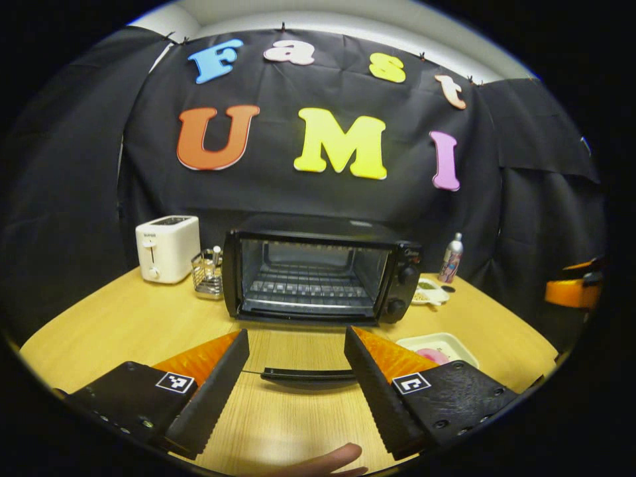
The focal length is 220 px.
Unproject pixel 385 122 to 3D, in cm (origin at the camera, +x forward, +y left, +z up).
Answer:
(66.9, -26.9, 50.0)

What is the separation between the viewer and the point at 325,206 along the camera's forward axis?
70.2cm

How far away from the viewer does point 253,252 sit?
0.402 meters

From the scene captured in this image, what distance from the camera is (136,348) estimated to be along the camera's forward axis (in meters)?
0.197

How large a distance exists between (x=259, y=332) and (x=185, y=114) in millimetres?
831

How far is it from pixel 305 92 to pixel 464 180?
2.516 feet

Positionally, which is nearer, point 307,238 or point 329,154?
point 307,238

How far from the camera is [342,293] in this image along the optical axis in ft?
1.416

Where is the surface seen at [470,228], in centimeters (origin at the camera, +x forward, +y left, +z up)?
(78.0, -69.7, 5.7)

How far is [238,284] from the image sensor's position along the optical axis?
0.323 m

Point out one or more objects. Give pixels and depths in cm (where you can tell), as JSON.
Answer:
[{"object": "food", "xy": [434, 355], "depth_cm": 27.4}, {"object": "table", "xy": [131, 324], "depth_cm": 24.2}, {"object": "oven", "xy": [318, 274], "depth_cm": 50.6}, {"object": "door handle", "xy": [309, 375]}]

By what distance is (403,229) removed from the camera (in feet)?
2.450

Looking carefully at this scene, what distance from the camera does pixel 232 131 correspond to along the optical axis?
0.597 metres

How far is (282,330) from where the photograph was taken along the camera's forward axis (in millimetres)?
342

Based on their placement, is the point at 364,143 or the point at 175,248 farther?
the point at 364,143

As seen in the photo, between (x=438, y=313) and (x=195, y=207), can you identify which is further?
(x=195, y=207)

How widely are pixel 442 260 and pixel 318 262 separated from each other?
58.9cm

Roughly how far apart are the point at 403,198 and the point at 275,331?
0.651m
